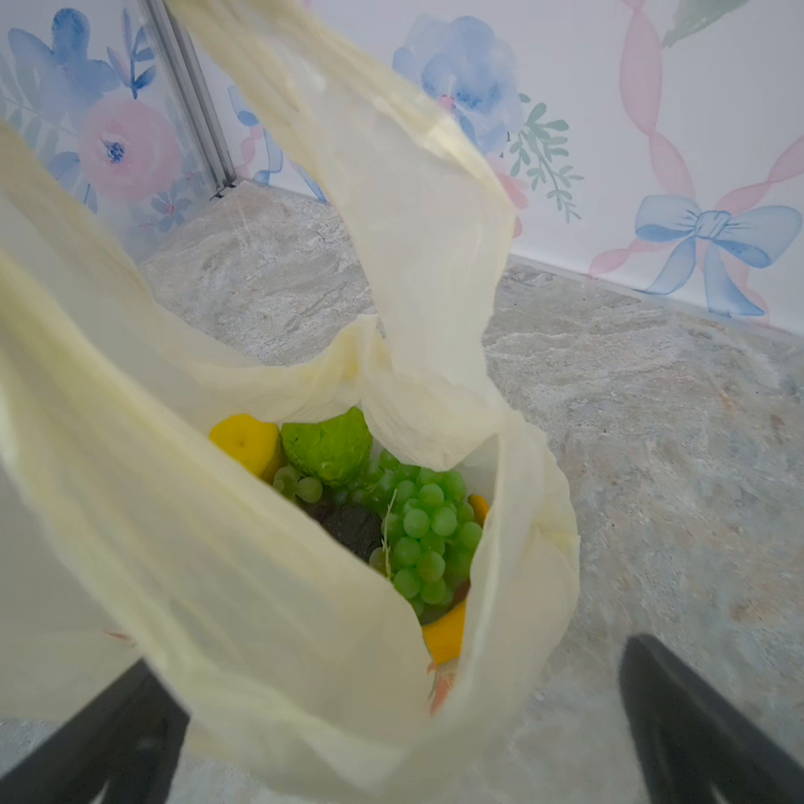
Input: Estimate the straight-line distance from the gripper tips to the bumpy green round fruit at pixel 329,447.
Output: About 10.2 inches
